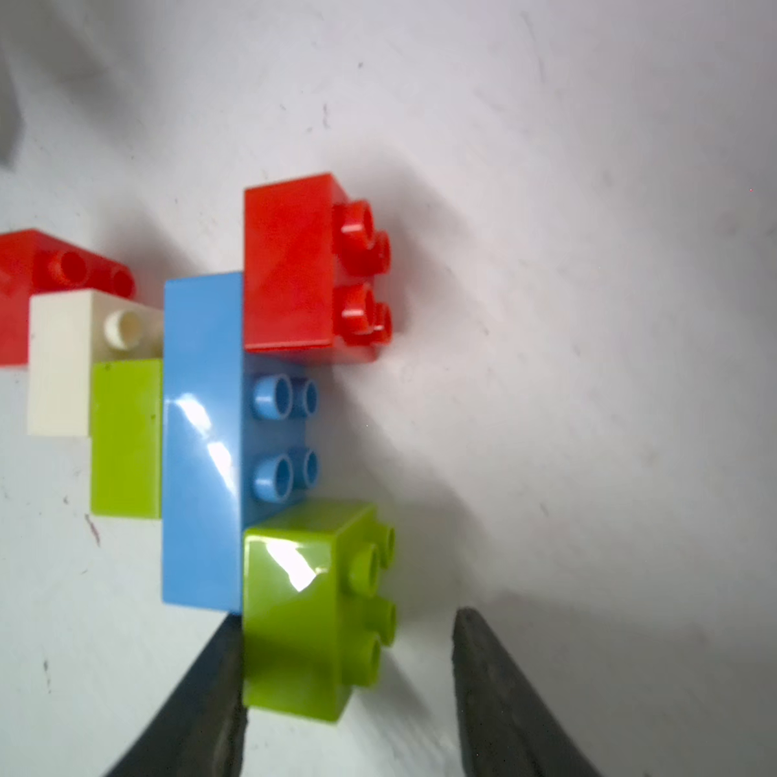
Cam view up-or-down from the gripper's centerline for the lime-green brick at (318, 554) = Up
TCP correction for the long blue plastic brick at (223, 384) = 1.0 inches to the left, 1.9 inches up
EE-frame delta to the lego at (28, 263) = 3.1 inches to the left, 2.6 inches up, 1.8 inches forward
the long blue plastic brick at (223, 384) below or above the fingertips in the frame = Above
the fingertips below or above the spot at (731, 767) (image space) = Above
